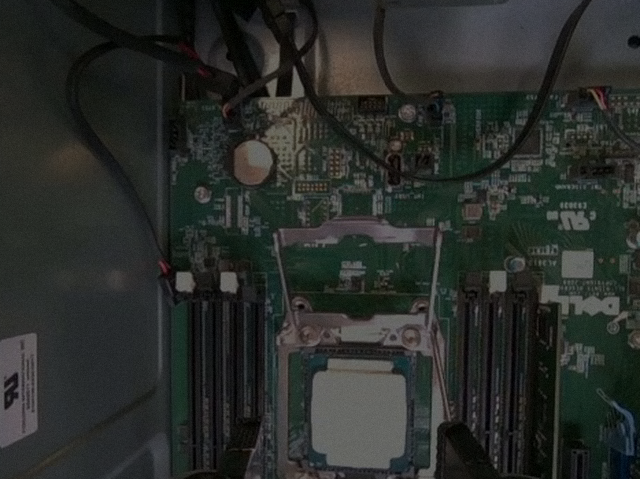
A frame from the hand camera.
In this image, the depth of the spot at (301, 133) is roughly 25 centimeters.
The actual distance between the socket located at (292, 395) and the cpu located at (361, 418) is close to 3 centimeters.
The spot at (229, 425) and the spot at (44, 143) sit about 15 centimeters from each other.
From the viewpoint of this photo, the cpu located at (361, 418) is 24 centimeters away.
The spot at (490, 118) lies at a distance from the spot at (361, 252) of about 8 centimeters.
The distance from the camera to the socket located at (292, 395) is 25 centimeters.
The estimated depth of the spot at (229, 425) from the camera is 25 centimeters.
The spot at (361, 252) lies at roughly 25 centimeters from the camera.
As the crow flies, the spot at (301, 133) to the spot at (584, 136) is 12 centimeters.
